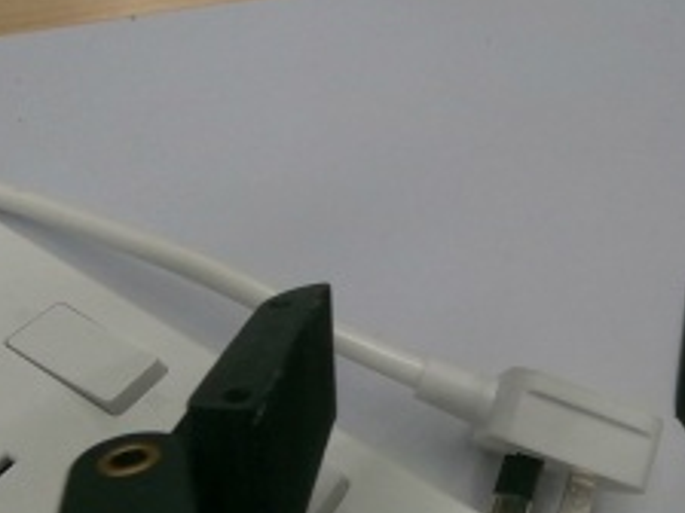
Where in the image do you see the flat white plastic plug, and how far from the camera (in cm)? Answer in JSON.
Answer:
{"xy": [570, 432], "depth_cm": 12.8}

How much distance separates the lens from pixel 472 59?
0.294 m

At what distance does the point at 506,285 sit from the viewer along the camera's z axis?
200 mm

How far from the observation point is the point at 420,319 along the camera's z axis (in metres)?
0.188

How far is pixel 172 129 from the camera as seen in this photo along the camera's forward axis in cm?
23.4

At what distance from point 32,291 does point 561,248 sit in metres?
0.152

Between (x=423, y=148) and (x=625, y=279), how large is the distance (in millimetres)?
86

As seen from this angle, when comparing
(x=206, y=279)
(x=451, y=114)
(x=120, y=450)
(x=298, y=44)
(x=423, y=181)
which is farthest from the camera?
(x=298, y=44)

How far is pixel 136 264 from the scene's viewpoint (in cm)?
19.1

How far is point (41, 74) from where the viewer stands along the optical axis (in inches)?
9.72

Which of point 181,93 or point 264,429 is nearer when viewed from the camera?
point 264,429

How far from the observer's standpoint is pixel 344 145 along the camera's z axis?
240 millimetres

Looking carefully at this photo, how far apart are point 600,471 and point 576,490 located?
0.66 inches

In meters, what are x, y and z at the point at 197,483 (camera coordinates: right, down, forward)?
(-0.015, 0.024, 0.071)

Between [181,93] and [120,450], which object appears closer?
[120,450]

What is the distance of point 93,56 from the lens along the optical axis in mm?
258

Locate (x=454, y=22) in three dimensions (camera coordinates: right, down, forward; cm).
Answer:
(5.3, -11.0, 31.6)

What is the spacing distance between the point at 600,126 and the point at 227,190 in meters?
0.158
